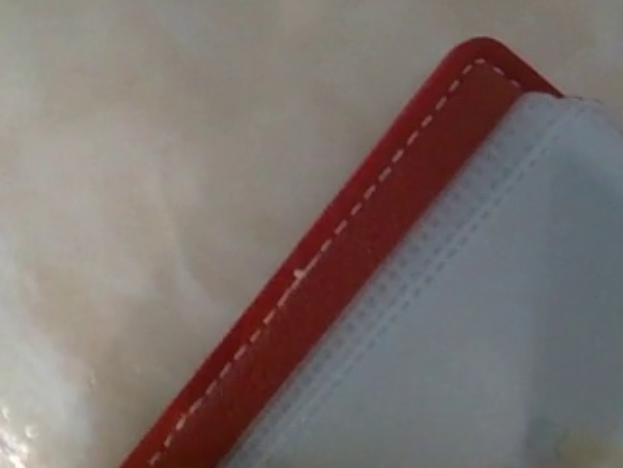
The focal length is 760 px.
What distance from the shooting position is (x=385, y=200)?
10.0 cm

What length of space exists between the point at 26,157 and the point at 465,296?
0.061 meters

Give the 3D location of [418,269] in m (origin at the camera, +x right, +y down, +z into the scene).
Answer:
(0.014, 0.005, 0.097)

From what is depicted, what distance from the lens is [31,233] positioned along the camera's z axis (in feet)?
0.343

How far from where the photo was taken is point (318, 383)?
9.7 centimetres

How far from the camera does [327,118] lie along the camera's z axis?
0.346 ft

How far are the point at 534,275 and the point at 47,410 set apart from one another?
67 mm

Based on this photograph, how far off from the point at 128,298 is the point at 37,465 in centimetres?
2.5

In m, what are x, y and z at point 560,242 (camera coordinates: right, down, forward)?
(0.032, 0.001, 0.095)

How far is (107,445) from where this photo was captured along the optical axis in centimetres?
10.4

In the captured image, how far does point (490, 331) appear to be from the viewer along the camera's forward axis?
9.6 cm

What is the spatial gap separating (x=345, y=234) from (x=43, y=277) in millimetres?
41

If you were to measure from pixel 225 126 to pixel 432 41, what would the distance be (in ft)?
0.103

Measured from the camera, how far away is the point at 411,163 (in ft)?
0.329

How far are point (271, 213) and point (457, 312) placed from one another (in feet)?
0.094

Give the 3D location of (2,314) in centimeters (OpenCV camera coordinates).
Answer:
(-4.1, 1.1, 10.4)

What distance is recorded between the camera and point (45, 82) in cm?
10.5

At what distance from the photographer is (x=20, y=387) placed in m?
0.104
